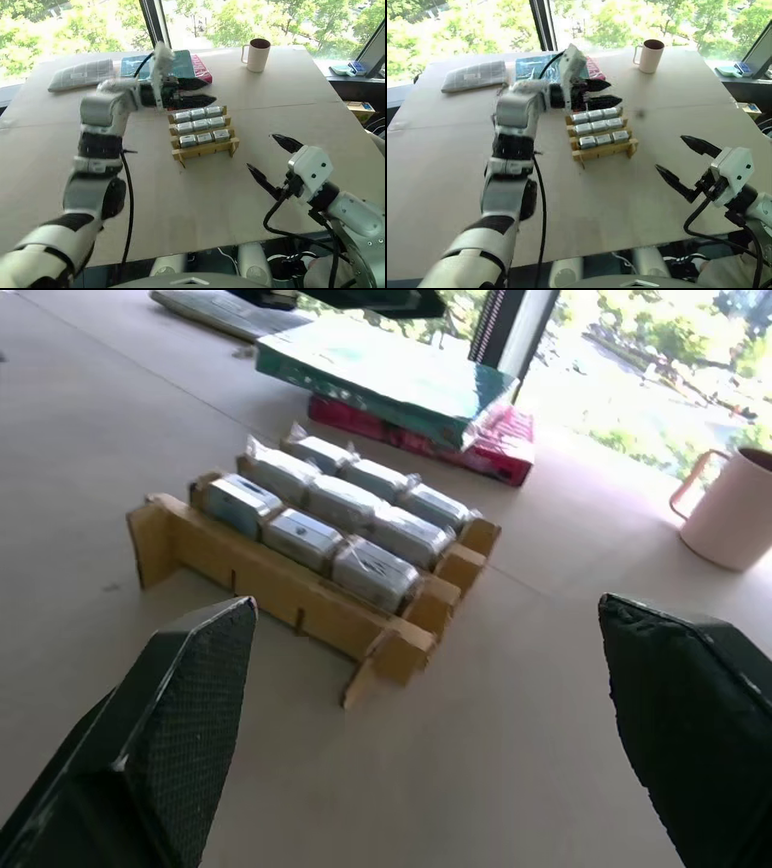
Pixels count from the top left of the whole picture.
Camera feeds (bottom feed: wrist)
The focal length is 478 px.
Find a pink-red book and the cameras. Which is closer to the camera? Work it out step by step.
Pink-red book: pixel (512, 449), depth: about 47.1 cm
Cameras: pixel (346, 507), depth: about 29.1 cm
Depths: 29.1 < 47.1
Closer: cameras
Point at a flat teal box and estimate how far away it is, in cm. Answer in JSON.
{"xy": [386, 370], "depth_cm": 48.4}
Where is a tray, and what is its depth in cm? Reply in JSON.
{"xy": [272, 584], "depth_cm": 26.2}
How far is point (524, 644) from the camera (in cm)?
32.0
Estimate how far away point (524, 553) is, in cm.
40.0
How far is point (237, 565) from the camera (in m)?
0.27
